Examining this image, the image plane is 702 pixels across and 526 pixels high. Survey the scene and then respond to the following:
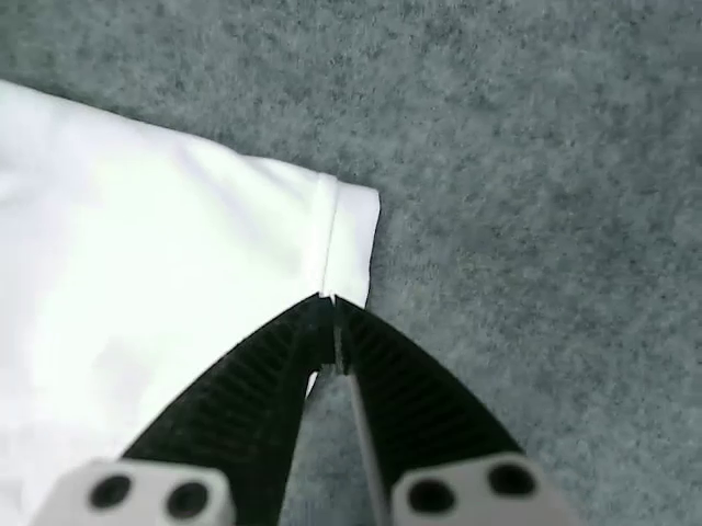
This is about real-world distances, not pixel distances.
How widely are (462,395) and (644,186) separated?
0.593 ft

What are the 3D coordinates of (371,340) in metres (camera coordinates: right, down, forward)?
(0.007, 0.020, 0.115)

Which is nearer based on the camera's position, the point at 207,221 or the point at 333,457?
the point at 207,221

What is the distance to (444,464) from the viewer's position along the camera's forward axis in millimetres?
80

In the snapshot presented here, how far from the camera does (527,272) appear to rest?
8.81 inches

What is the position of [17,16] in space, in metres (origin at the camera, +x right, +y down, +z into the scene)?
(-0.116, -0.085, 0.176)

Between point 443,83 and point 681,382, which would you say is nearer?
point 443,83

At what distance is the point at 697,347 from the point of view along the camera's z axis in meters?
0.246

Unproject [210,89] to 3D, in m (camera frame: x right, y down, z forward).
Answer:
(-0.051, -0.063, 0.191)

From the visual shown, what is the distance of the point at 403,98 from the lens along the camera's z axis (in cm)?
20.2

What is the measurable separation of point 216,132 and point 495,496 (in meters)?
0.164

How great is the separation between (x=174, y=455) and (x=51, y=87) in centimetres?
15.8

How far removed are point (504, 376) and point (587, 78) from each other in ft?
0.445

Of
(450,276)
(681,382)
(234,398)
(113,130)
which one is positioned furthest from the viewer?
(681,382)

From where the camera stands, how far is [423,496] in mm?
75

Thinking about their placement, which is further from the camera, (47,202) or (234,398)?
(47,202)

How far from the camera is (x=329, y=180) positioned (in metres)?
0.204

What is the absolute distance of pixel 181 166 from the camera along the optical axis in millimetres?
194

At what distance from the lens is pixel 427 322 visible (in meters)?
0.221

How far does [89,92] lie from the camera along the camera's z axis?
7.26 inches

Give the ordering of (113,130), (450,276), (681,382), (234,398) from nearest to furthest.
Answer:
(234,398)
(113,130)
(450,276)
(681,382)

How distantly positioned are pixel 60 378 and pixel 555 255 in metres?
0.216

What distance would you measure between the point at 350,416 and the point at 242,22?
17.1 cm
